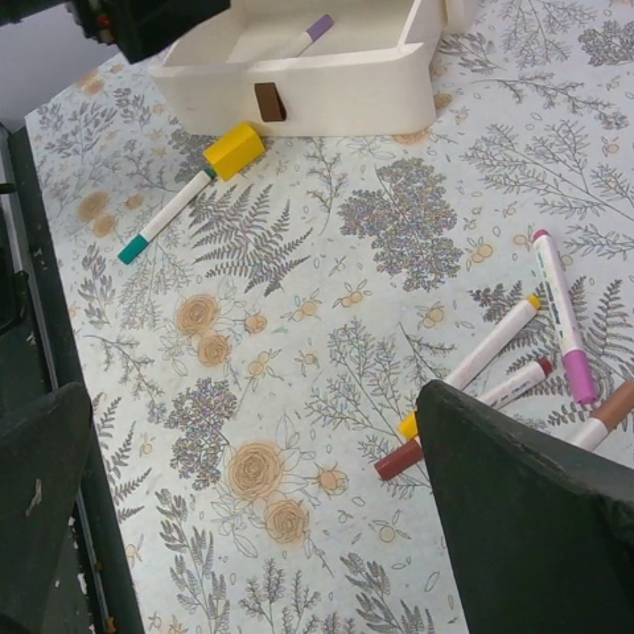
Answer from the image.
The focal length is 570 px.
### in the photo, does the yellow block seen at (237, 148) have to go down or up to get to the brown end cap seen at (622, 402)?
down

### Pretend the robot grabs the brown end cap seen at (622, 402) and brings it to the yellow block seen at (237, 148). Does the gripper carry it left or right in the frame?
left

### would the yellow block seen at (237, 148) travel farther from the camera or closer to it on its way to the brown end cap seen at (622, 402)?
closer

